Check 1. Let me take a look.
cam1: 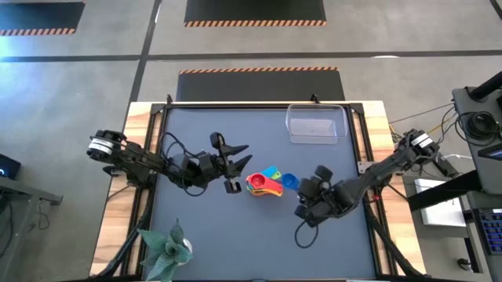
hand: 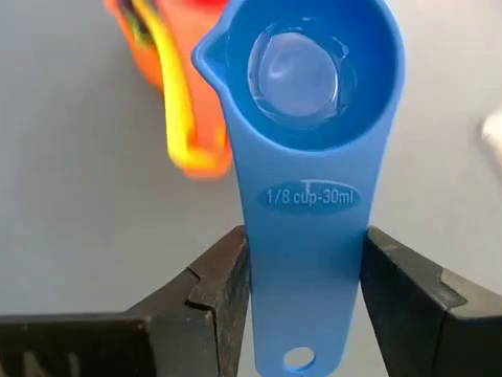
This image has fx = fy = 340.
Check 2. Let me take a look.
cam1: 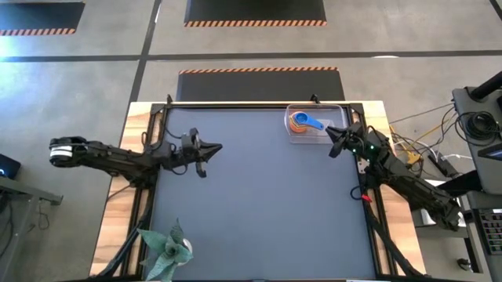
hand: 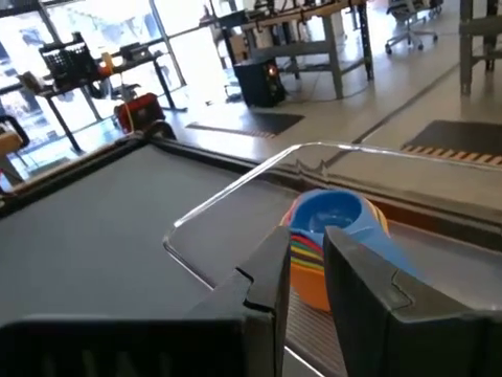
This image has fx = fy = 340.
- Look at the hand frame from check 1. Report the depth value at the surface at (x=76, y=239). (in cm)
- 20.8 cm
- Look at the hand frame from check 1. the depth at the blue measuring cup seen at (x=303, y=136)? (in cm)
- 8.7 cm
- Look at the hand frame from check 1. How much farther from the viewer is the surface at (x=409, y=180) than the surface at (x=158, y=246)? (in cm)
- 4.5 cm
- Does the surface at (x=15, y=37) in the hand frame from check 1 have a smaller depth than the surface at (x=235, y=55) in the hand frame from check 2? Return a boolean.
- True
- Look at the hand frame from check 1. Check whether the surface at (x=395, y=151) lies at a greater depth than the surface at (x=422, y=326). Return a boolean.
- True
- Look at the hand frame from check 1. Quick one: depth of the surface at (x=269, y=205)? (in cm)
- 8.8 cm
